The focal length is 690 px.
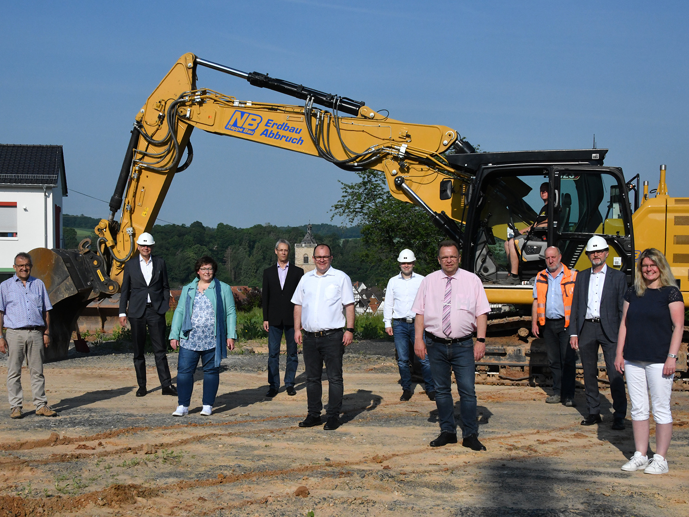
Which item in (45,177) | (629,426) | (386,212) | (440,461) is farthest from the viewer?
(45,177)

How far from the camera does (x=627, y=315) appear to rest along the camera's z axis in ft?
18.5

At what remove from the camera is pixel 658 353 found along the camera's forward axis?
17.8 feet

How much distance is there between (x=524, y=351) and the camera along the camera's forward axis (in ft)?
32.2

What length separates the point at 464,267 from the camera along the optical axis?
30.3 feet

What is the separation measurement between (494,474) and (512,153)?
15.8 ft

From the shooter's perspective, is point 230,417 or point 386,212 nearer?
point 230,417

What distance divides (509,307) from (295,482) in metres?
9.76

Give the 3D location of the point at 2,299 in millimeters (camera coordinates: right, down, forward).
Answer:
(-3673, 443, 7335)

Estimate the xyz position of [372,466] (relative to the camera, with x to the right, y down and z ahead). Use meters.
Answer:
(0.23, 1.71, 5.67)

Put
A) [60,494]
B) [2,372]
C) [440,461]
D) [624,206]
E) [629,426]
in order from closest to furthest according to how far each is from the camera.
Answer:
[60,494], [440,461], [629,426], [624,206], [2,372]

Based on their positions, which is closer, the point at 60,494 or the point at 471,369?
the point at 60,494

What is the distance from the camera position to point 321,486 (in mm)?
5130

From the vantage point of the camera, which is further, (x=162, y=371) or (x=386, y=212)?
(x=386, y=212)

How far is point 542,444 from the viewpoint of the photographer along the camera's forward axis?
655cm

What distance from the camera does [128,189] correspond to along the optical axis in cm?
1130

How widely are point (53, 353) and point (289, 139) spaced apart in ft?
18.3

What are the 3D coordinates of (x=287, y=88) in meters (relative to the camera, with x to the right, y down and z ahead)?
(-0.86, -2.58, 10.51)

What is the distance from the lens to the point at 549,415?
7888 mm

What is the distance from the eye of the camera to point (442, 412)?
636 cm

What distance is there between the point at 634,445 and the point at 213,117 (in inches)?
298

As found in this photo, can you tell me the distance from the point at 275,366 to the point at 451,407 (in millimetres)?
3121

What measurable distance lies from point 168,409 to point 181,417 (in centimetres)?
52
